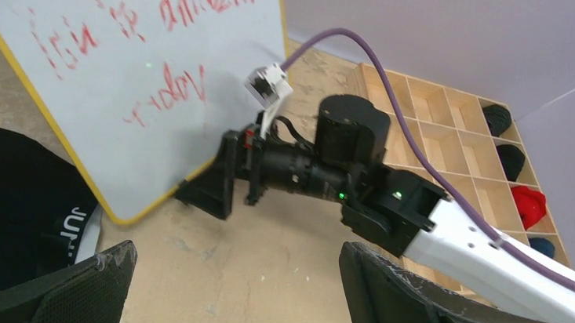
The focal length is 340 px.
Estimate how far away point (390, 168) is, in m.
0.366
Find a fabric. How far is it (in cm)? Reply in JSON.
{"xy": [530, 199], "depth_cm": 70.6}
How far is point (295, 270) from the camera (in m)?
0.496
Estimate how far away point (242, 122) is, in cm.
49.7
